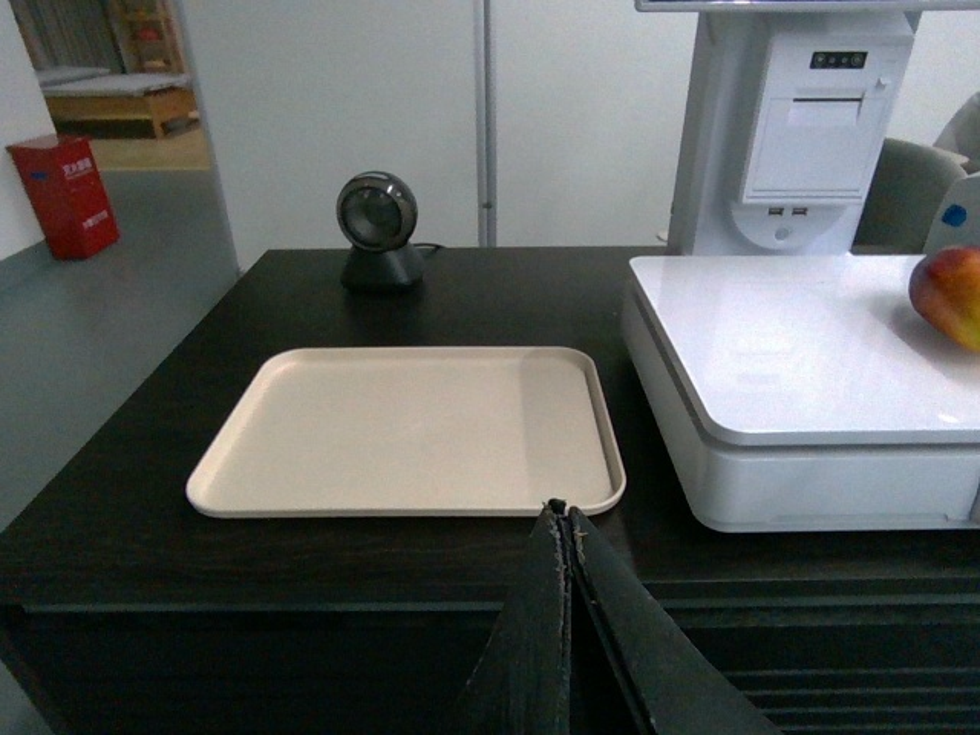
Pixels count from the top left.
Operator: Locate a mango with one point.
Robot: [950, 296]
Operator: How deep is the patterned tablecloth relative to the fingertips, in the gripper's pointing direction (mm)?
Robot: Not visible
